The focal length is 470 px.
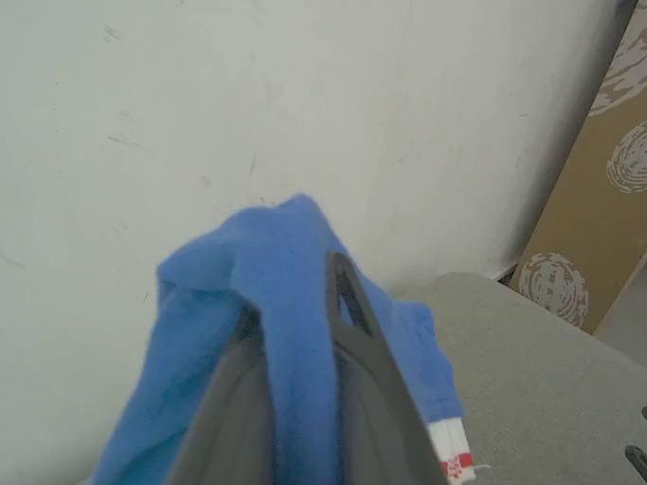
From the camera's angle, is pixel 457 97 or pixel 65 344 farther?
pixel 457 97

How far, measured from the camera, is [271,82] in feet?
1.577

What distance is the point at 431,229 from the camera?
0.871 meters

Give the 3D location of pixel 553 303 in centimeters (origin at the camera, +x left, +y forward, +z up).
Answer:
(-61.8, 129.0, -16.5)

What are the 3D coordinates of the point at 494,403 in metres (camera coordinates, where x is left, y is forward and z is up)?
(-0.216, 0.621, -0.205)

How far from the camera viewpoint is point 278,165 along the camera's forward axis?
0.553 metres

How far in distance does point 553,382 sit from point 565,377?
25 mm

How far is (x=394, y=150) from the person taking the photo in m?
0.670

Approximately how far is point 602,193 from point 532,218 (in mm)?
167

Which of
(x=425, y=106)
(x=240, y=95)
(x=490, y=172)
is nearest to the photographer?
(x=240, y=95)

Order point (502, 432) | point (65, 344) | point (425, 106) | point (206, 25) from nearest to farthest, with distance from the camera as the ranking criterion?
point (206, 25) < point (65, 344) < point (502, 432) < point (425, 106)

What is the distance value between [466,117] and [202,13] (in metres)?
0.475

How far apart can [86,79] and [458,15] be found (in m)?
0.462

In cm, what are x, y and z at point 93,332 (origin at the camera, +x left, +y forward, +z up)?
(25.6, 52.9, -9.9)

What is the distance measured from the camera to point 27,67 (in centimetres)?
34.2

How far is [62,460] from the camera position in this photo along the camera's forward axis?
0.618m

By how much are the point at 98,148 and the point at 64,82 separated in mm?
65

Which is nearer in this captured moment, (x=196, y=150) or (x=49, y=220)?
(x=49, y=220)

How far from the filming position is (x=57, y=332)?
0.499m

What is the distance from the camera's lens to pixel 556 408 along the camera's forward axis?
63.1cm

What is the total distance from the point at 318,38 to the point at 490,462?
506 mm

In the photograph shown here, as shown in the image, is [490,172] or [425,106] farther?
[490,172]

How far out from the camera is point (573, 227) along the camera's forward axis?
1.185 metres
